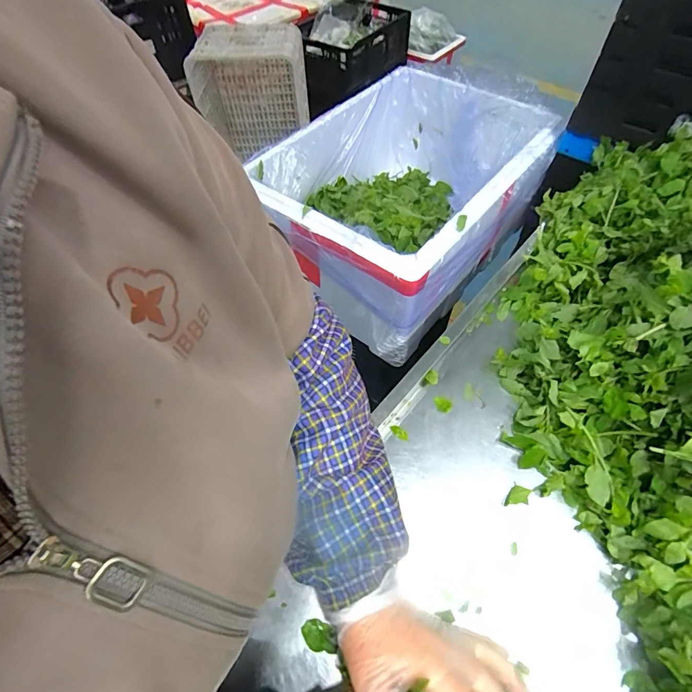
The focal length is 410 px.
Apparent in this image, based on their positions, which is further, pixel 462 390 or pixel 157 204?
pixel 462 390

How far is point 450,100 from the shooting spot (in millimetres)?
863

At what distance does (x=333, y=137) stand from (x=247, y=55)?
54.61 inches

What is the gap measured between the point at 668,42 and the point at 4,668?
2.794 feet

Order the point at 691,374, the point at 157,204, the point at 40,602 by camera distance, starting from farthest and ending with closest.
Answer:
1. the point at 691,374
2. the point at 157,204
3. the point at 40,602

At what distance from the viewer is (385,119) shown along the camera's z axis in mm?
975

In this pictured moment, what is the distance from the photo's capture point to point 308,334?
0.33 metres

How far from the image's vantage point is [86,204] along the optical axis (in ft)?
0.55

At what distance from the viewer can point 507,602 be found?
0.39 metres

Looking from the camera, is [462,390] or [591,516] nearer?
[591,516]

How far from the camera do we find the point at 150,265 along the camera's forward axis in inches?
7.24

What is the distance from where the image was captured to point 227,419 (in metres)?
0.20

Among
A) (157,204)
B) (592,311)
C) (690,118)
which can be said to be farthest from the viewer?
(690,118)

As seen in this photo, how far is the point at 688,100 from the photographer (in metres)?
0.57

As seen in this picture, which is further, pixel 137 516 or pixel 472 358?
pixel 472 358

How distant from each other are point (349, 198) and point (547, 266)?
1.448ft

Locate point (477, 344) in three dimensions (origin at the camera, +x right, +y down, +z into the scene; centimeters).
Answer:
(17.5, -0.1, 54.2)

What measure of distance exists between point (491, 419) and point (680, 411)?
0.581ft

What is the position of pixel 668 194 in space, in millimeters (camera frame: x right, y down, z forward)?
(453, -212, 574)

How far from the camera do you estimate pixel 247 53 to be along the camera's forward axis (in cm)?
181.2

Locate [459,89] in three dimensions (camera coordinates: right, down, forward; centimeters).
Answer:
(23.4, -52.8, 84.5)

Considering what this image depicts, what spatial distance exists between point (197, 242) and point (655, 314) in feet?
1.46

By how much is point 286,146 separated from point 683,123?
24.21 inches
